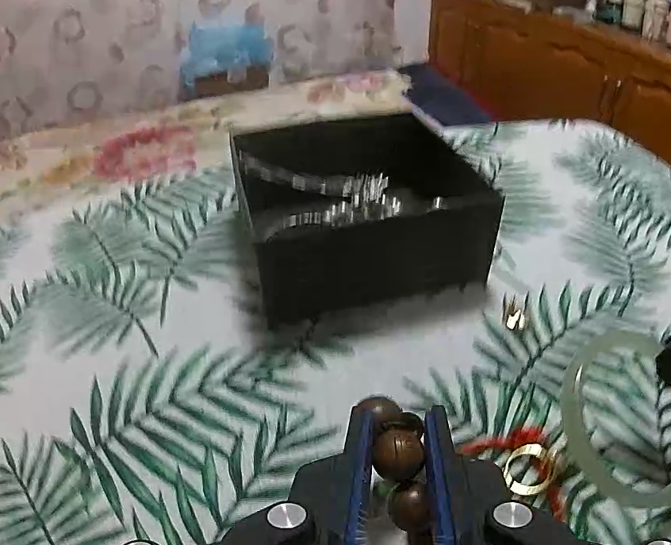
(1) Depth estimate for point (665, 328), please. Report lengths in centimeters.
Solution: about 23.6 cm
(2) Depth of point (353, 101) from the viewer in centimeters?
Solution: about 129.9 cm
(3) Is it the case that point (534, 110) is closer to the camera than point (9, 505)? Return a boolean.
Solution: false
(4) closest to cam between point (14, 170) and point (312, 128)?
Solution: point (312, 128)
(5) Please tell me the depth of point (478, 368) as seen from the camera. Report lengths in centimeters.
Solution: about 22.4 cm
